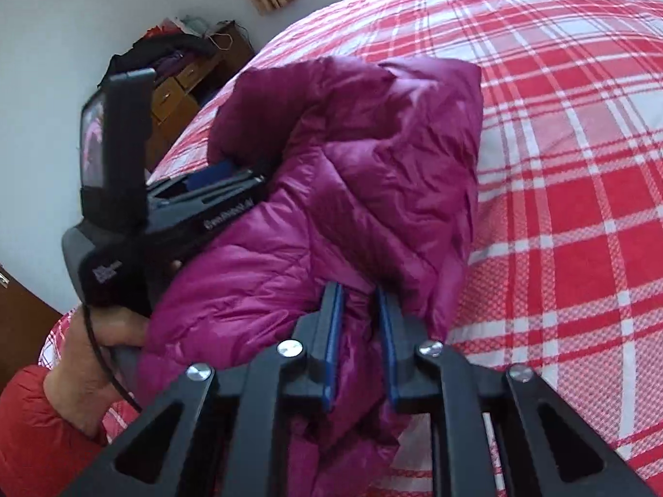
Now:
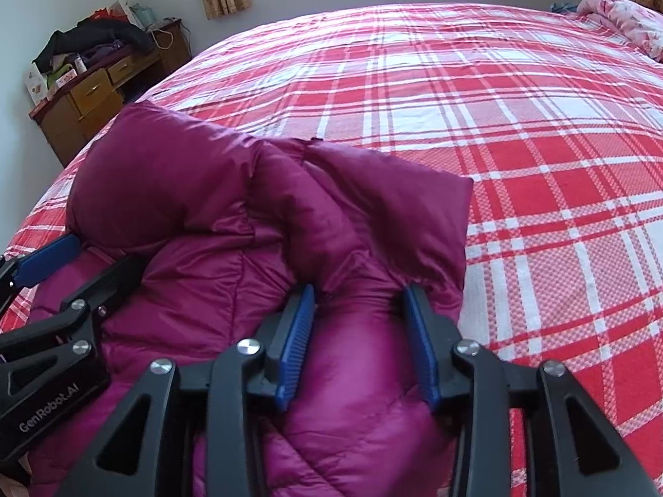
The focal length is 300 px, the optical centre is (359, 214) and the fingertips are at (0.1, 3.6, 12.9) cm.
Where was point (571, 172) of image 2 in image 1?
[568, 70]
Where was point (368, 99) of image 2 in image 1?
[418, 49]
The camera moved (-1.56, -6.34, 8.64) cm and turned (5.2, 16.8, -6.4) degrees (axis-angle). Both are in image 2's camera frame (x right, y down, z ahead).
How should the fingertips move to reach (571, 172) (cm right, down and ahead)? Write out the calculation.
Same point in image 1: (568, 70)
Lens distortion: too large to triangulate
Depth ≈ 17.2 cm
Right of the camera ≈ 15.1 cm
Down from the camera ≈ -3.0 cm
Offset = (right, down, depth) - fingertips = (15.1, -3.0, 17.2) - (0.1, 3.6, 12.9) = (15.0, -6.6, 4.3) cm
Between the fingers? no
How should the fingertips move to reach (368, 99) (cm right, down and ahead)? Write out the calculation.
Same point in image 1: (418, 49)
Lens distortion: too large to triangulate
Depth ≈ 28.6 cm
Right of the camera ≈ 0.8 cm
Down from the camera ≈ -11.5 cm
Offset = (right, down, depth) - fingertips = (0.8, -11.5, 28.6) - (0.1, 3.6, 12.9) = (0.7, -15.1, 15.7) cm
Between the fingers? no
